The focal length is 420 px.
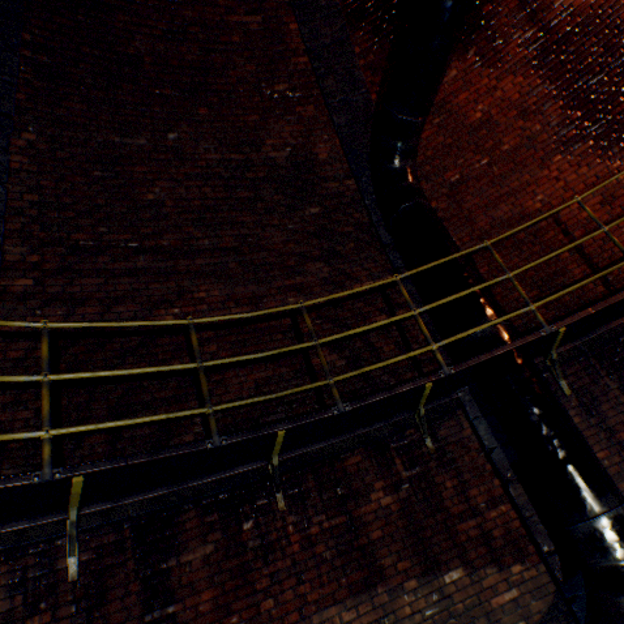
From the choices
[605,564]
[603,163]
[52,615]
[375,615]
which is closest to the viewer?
[605,564]

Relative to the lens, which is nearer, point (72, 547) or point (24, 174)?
point (72, 547)

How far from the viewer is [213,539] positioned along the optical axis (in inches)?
166

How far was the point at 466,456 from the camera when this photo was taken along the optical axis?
4.84 m

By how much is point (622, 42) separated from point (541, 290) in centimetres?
355

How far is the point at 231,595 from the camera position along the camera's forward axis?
3.97 meters

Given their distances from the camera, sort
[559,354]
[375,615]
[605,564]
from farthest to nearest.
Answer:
[559,354] → [375,615] → [605,564]

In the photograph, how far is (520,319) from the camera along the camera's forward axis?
545 cm

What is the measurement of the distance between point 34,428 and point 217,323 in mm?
2116

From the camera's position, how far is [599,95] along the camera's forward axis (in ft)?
18.2

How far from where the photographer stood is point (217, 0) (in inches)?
238

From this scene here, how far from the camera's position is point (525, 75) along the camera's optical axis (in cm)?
593

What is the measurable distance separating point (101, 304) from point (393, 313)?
3635mm

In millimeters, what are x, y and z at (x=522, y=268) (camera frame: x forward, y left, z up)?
(4558, -2423, 496)

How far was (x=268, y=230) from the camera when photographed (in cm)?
606

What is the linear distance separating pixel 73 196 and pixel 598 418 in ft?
22.3

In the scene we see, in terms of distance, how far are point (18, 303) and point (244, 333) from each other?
2348 mm

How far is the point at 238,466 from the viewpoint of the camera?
4.55m

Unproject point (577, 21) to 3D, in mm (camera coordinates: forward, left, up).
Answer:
(5579, -3747, 4078)

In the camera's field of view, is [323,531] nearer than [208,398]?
No

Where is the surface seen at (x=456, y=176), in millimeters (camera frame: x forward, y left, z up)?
(6170, -2209, 2042)

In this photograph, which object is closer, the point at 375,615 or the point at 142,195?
the point at 375,615

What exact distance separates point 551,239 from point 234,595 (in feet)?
19.0
